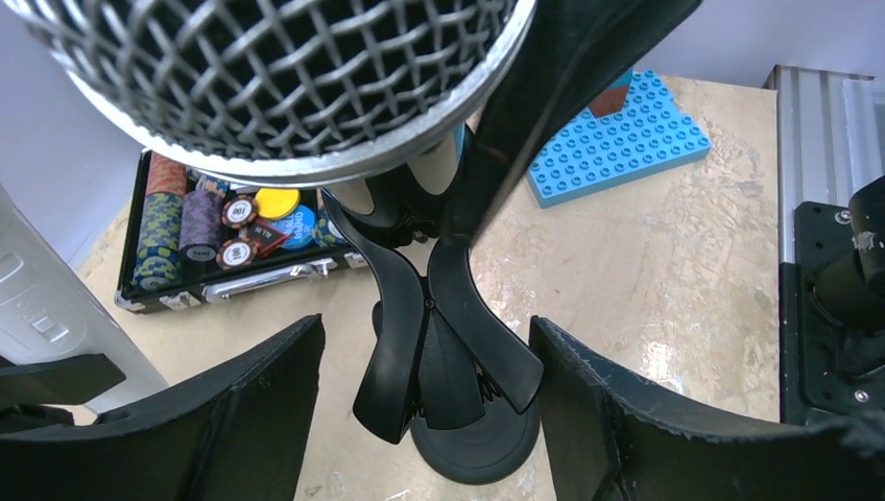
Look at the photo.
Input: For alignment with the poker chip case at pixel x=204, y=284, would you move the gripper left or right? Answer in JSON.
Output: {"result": "left"}
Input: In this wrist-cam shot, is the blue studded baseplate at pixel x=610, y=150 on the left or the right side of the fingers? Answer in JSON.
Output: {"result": "right"}
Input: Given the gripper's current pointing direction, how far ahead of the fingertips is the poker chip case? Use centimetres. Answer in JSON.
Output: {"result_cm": 18.0}
